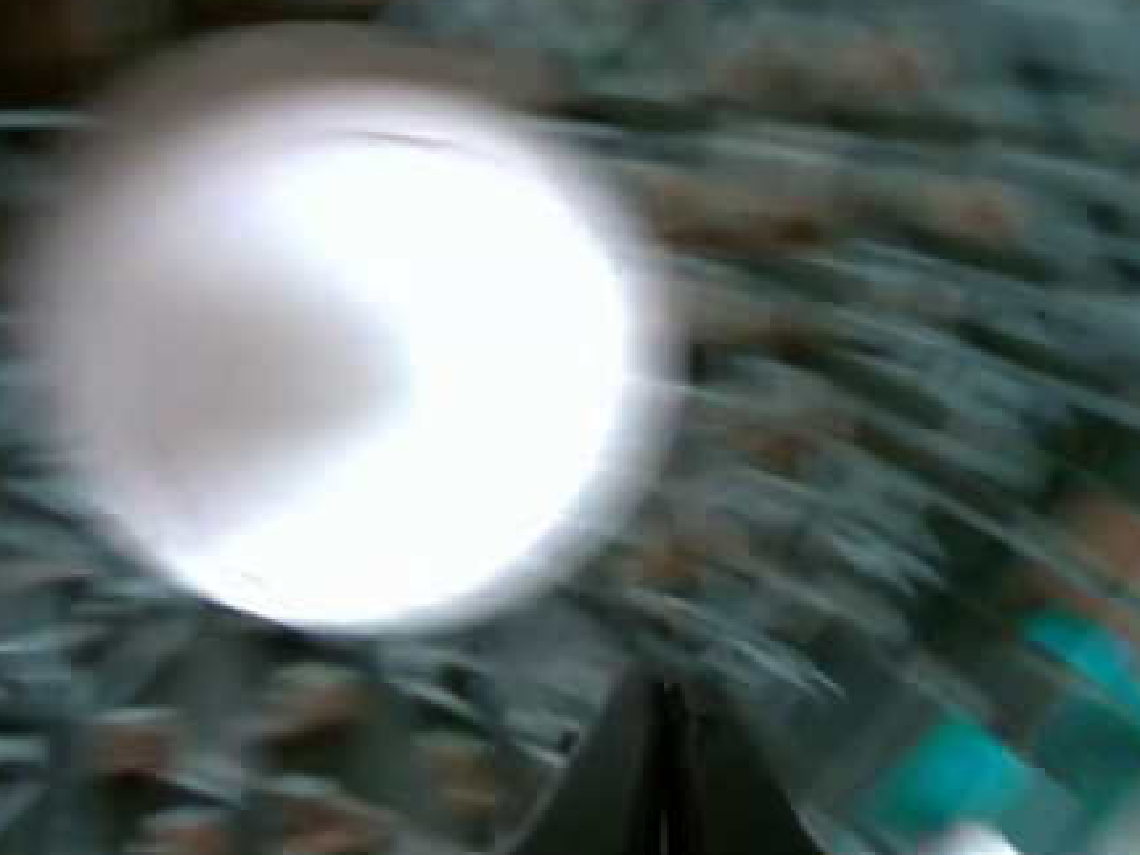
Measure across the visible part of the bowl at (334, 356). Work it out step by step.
Physical span ≈ 9.8 cm
Edge pixels: (199, 595), (489, 99)
Span in the image = √((489 - 199)² + (595 - 99)²) = 575 px
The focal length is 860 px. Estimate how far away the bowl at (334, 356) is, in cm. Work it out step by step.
Depth = focal length · physical span / span in the image = 860 · 9.8 / 575 = 14.7 cm
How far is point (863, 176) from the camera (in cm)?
27.4
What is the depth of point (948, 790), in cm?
43.9
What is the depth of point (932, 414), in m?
0.32
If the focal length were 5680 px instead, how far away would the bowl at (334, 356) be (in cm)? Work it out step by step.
Depth = focal length · physical span / span in the image = 5680 · 9.8 / 575 = 96.8 cm
